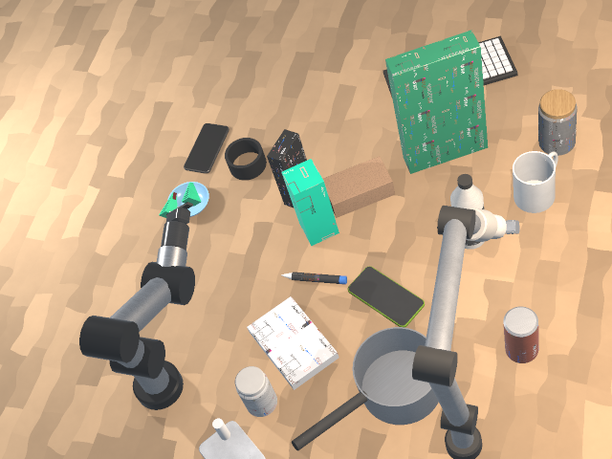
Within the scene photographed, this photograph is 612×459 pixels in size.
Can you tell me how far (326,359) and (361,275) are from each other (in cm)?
21.6

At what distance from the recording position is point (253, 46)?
105.65 inches

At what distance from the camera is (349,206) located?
2311mm

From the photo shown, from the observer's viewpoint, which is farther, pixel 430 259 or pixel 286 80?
pixel 286 80

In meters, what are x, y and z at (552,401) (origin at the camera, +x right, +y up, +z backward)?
(0.477, -0.333, -1.994)

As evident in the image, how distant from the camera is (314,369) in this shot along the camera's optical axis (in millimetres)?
2104

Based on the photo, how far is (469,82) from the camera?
2.164m

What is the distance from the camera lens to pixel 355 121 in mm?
2477

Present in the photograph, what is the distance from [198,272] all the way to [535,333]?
2.546 feet

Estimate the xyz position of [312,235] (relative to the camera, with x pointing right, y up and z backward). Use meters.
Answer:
(0.014, -0.014, -2.272)

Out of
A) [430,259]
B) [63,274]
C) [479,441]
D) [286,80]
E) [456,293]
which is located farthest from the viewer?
[286,80]

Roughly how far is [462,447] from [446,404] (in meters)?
0.271

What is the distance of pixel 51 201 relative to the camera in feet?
8.271

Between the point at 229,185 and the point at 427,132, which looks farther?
the point at 229,185

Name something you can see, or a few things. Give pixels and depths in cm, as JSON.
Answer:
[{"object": "jar", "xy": [557, 121], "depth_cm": 220.8}]

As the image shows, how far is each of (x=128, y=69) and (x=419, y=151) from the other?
2.870 ft

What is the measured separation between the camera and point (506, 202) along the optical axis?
226.8 centimetres

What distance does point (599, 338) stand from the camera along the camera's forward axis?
2048 millimetres
